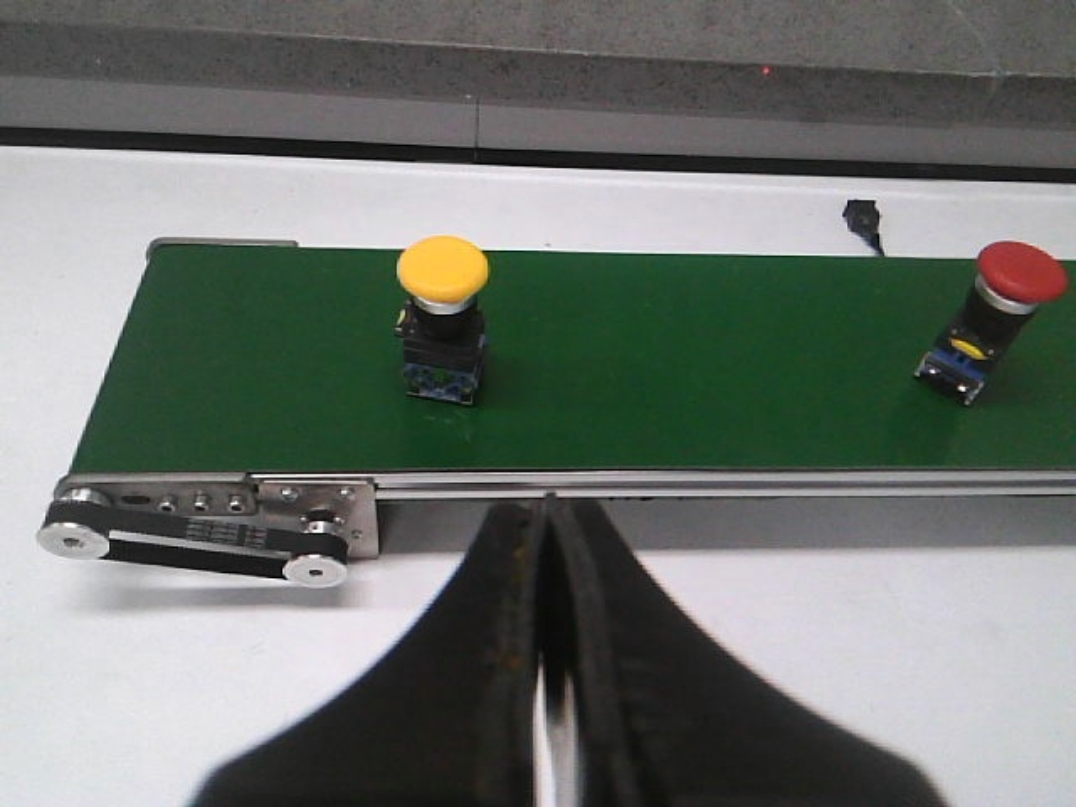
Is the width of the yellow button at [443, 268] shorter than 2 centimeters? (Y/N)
N
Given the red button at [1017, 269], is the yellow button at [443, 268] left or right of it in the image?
left
